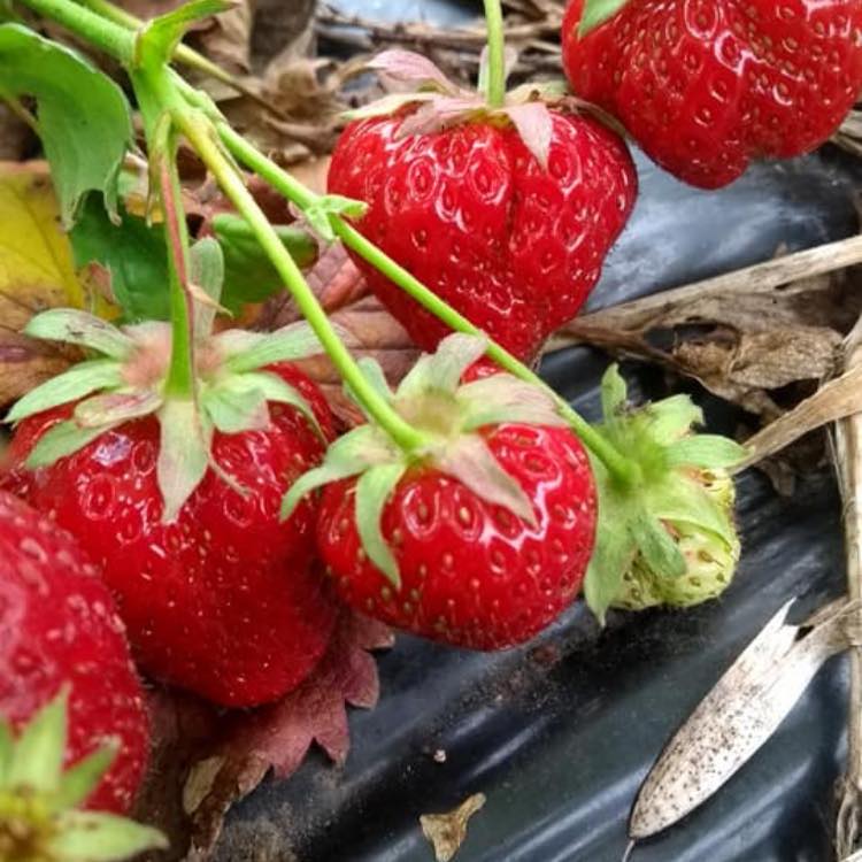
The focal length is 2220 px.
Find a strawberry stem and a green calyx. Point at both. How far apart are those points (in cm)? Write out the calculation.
Strawberry stem: at (425, 298), depth ≈ 22.6 cm
Green calyx: at (146, 382), depth ≈ 22.9 cm
Difference across the image ≈ 3.0 cm
Depth difference = 22.9 - 22.6 = 0.3 cm
Straight-line distance = sqrt(difference across the image^2 + depth difference^2) = sqrt(3.0^2 + 0.3^2) = 3.0 cm
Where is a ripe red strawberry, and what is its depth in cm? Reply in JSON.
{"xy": [459, 508], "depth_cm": 21.5}
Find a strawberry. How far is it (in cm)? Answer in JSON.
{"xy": [206, 559], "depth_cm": 22.8}
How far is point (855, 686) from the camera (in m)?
0.255
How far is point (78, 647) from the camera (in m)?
0.202
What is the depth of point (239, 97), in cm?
33.6
